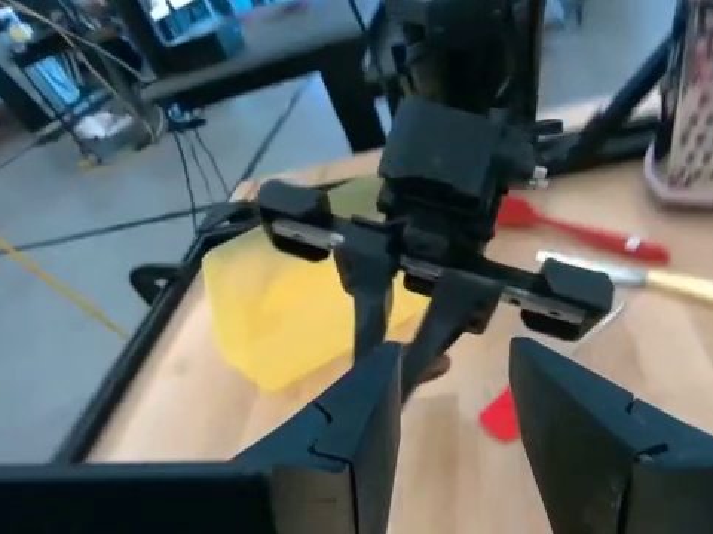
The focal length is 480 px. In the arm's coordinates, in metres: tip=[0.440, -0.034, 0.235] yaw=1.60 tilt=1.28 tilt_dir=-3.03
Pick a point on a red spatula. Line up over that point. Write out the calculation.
Red spatula: pixel (519, 215)
Spot straight below the gripper: below the image
Gap right in the image ≈ 0.056 m
Gap up in the image ≈ 0.375 m
Image right, in the arm's axes = (cos(yaw), sin(yaw)) = (cos(1.60), sin(1.60)) = (-0.029, 1.000)
Image up, in the arm's axes = (-sin(yaw), cos(yaw)) = (-1.000, -0.029)
Move = gap right × image right + gap up × image up = 0.056 × (-0.029, 1.000) + 0.375 × (-1.000, -0.029) = (-0.377, 0.045) m
Goal = tip + move = (0.440, -0.034) + (-0.377, 0.045) = (0.063, 0.011) m
Distance to move = √((-0.377)² + 0.045²) = 0.380 m
Lined up before the move (within 0.02 m)? 0.380 ≥ 0.02, so no
